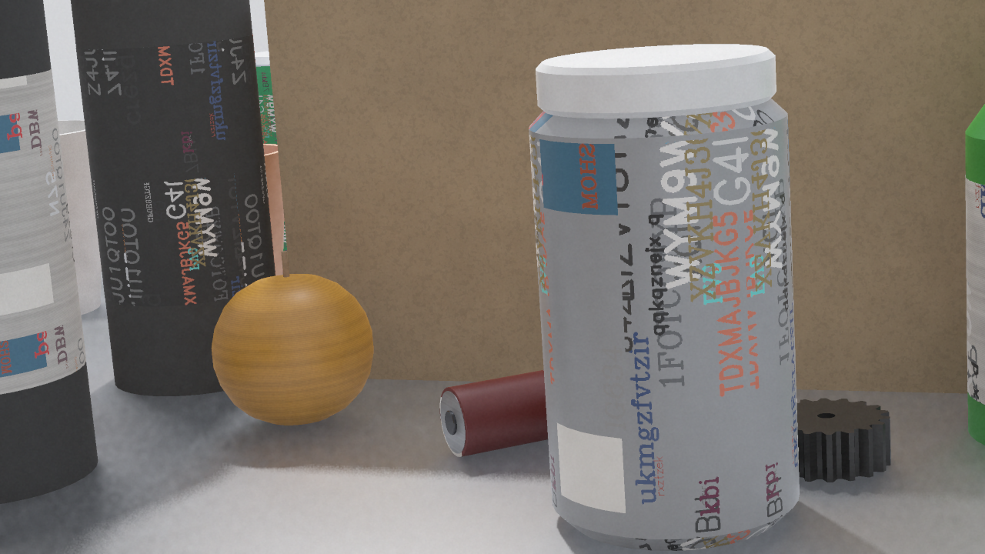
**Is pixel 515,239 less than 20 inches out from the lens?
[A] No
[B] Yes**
[A] No

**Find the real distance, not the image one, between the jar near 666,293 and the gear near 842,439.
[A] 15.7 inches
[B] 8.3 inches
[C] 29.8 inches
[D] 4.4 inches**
[D] 4.4 inches

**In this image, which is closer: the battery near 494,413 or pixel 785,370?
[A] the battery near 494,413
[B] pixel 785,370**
[B] pixel 785,370

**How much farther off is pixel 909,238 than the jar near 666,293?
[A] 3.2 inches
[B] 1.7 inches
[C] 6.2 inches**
[C] 6.2 inches

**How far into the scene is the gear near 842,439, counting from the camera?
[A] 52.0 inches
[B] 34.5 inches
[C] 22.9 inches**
[C] 22.9 inches

